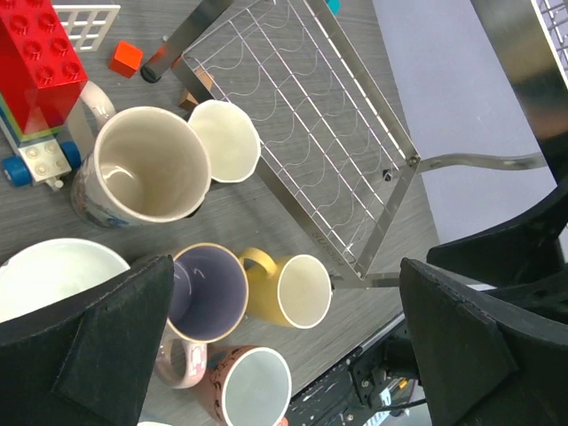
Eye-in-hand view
What's the distance from my viewpoint to the spot at (382, 315)?
[1] 44.2 centimetres
[2] 66.5 centimetres
2
What's the distance from my viewpoint to the spot at (98, 101)?
[1] 15.4 centimetres
[2] 55.7 centimetres
[3] 29.3 centimetres
[4] 8.1 centimetres
3
What's the distance from my viewpoint to the spot at (365, 153)?
[1] 70.6 centimetres
[2] 16.5 centimetres
[3] 146.0 centimetres
[4] 34.2 centimetres
1
